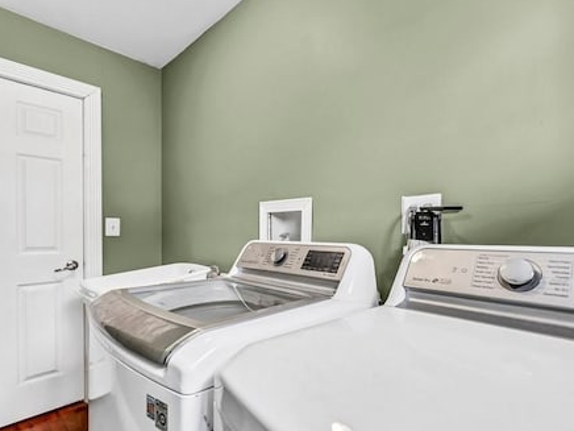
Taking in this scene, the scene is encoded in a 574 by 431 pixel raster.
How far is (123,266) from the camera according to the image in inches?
94.1

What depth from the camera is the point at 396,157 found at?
118cm

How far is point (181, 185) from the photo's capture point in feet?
7.77

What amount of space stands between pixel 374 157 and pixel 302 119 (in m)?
0.43

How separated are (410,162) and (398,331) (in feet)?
2.14

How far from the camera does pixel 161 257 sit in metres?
2.57

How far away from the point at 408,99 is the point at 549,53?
400mm

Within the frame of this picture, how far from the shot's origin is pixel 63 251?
2.18 meters

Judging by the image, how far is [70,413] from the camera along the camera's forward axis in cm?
210

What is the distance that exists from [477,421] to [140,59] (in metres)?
2.83

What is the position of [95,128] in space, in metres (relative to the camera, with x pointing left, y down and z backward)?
(1.21, -0.55, -2.28)

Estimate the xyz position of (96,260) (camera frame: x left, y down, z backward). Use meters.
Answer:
(1.21, 0.30, -2.27)

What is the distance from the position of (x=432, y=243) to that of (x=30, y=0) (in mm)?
2378

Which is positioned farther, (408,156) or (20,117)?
(20,117)

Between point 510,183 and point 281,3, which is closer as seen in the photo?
point 510,183

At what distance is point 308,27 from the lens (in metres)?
1.52

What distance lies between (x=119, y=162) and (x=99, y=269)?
0.72 meters

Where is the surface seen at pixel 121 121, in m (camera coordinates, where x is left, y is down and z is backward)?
(1.11, -0.63, -2.42)

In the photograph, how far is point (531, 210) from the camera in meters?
0.87

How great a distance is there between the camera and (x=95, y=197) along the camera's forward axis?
2.27 metres

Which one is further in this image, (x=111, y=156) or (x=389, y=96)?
(x=111, y=156)

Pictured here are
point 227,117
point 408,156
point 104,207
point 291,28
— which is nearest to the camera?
point 408,156

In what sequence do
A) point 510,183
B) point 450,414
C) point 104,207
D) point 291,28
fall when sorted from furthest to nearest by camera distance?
point 104,207 > point 291,28 > point 510,183 > point 450,414
